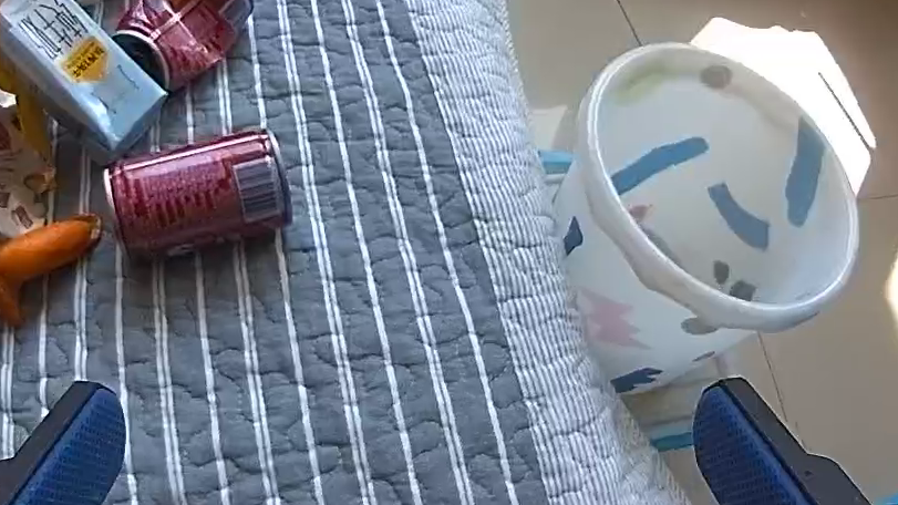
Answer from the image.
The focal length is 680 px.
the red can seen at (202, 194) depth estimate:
30.9 cm
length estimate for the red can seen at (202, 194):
8.4 cm
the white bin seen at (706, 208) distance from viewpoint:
48.5 cm
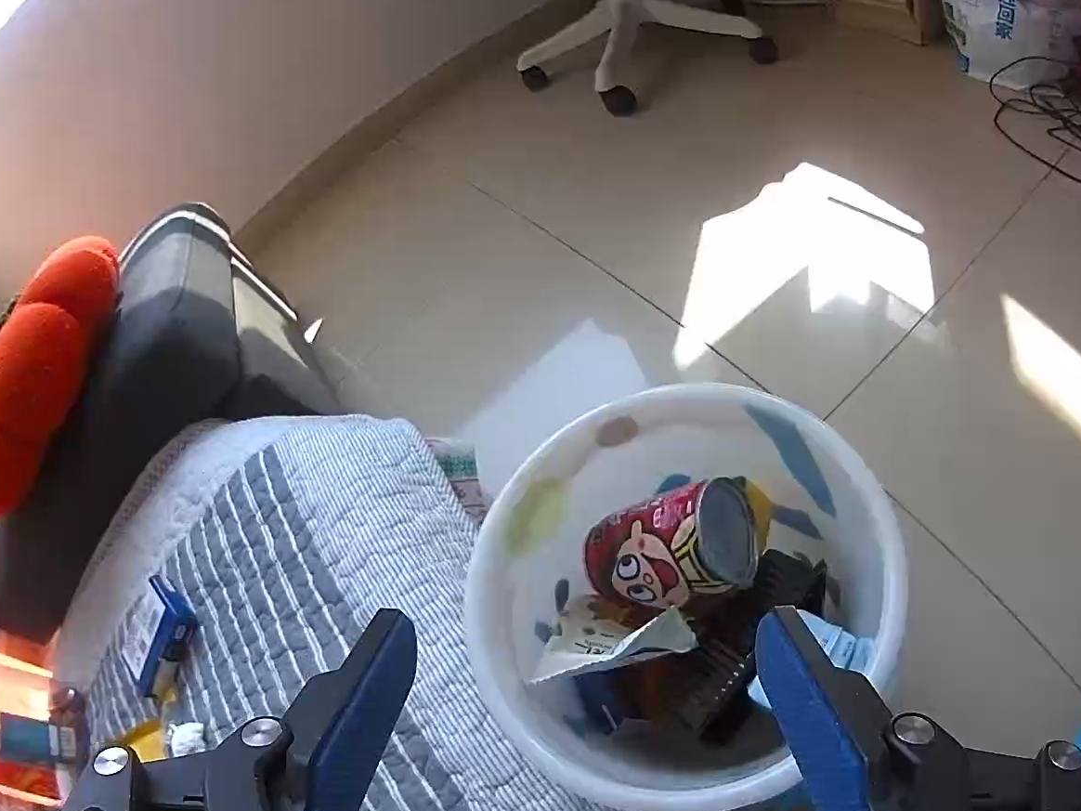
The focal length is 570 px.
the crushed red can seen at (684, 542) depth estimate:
25.1 cm
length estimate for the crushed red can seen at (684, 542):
8.8 cm
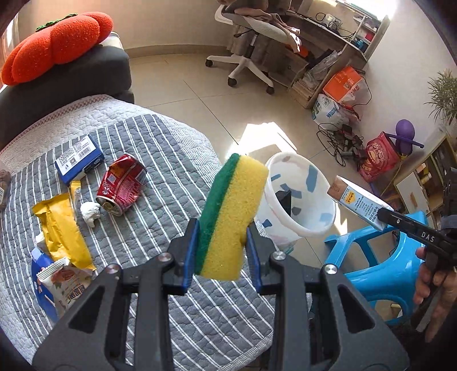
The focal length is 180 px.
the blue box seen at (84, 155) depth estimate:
23.6 cm
